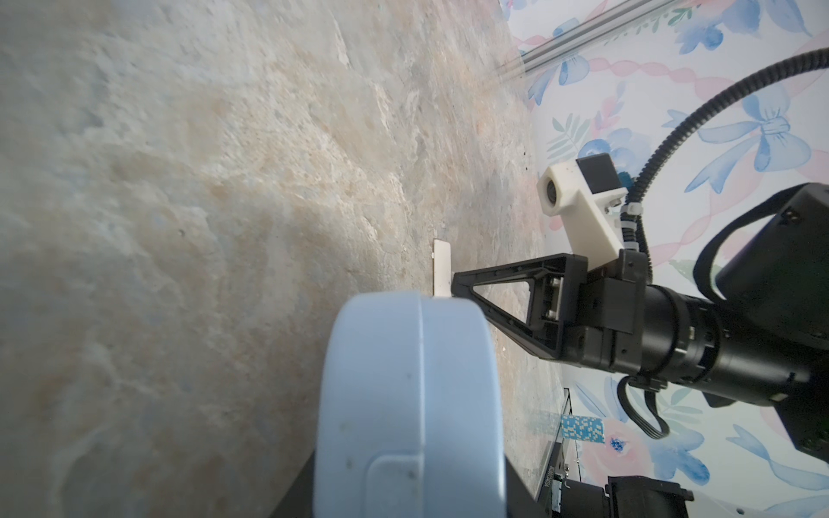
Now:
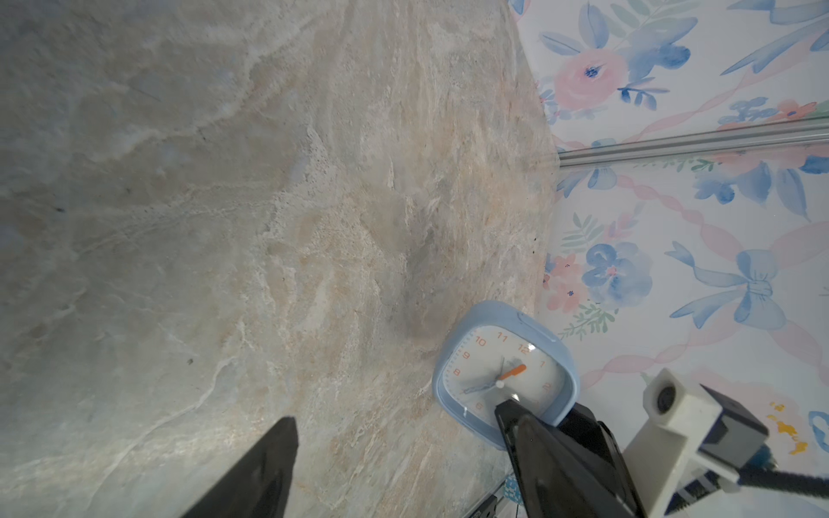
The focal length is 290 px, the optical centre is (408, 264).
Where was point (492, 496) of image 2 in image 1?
[556, 444]
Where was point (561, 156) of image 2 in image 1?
[524, 58]
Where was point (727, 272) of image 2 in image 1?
[735, 122]
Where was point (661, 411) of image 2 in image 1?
moved
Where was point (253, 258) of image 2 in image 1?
[72, 191]
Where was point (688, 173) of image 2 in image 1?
[666, 30]
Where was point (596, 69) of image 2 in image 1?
out of view
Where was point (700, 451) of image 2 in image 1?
moved
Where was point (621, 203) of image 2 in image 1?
[600, 89]
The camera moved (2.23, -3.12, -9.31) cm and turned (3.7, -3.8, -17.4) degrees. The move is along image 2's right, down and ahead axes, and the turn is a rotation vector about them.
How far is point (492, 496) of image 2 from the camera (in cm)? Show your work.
Match in image 1: (556, 444)
Lens distortion: small, but non-square pixels can throw off triangulation
Depth by eye ≈ 53.8 cm
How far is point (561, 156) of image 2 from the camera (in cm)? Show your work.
Match in image 1: (524, 58)
Lens distortion: small, but non-square pixels can throw off triangulation
Depth by eye ≈ 79.1 cm
